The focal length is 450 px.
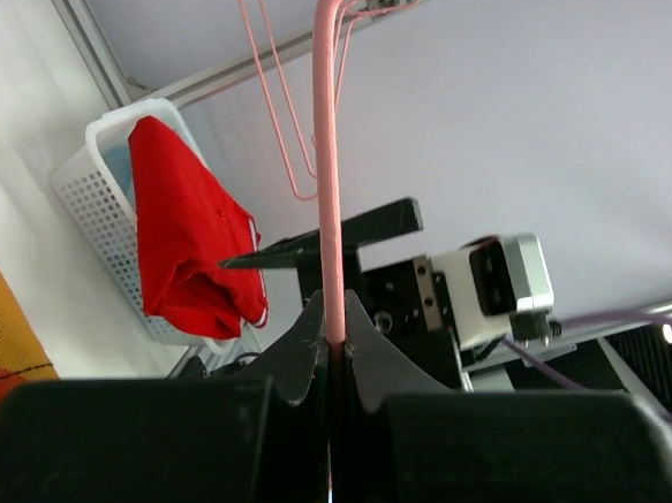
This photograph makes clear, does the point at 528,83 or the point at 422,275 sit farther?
the point at 528,83

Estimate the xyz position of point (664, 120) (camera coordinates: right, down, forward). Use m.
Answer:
(0.534, -0.214, 0.724)

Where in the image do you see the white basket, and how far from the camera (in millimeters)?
(85,177), 521 millimeters

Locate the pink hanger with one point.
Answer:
(329, 138)

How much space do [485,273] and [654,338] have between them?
4.390m

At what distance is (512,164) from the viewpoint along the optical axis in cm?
77.1

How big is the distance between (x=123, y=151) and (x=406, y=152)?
17.77 inches

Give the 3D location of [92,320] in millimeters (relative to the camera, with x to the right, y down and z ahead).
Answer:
(-303, 86, 555)

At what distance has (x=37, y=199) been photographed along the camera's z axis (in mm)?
529

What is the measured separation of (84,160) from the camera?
0.508 metres

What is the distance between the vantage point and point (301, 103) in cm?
74.9

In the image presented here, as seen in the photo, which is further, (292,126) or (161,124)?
(292,126)

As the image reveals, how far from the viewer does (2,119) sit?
0.517m

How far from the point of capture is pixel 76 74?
2.210ft

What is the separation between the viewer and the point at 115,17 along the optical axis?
0.748 meters

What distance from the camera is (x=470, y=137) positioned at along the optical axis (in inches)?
29.80

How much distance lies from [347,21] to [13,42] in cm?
45.3

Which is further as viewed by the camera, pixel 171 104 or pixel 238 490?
pixel 171 104

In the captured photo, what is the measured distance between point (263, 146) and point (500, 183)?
421 mm
